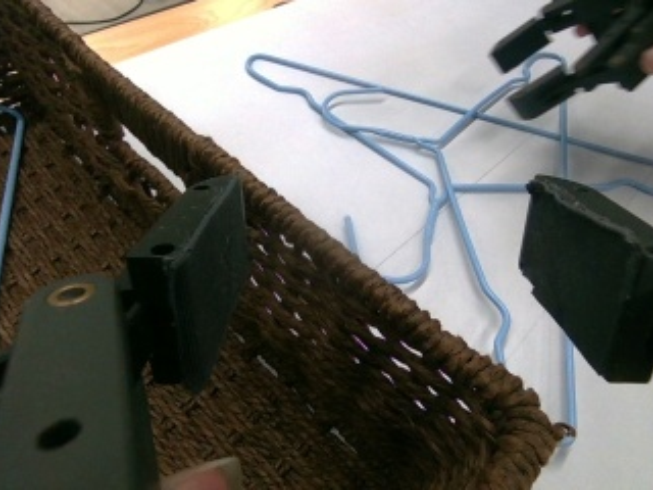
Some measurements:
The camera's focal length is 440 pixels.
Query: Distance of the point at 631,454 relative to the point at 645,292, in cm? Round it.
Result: It's about 19 cm.
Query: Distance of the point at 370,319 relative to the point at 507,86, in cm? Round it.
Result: It's about 35 cm.
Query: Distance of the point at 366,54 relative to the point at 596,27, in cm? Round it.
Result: It's about 20 cm.
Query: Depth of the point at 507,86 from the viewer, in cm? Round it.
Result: Its depth is about 40 cm.
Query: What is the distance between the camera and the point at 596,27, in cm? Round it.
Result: It's 29 cm away.
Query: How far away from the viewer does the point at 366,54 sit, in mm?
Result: 424 mm, roughly.
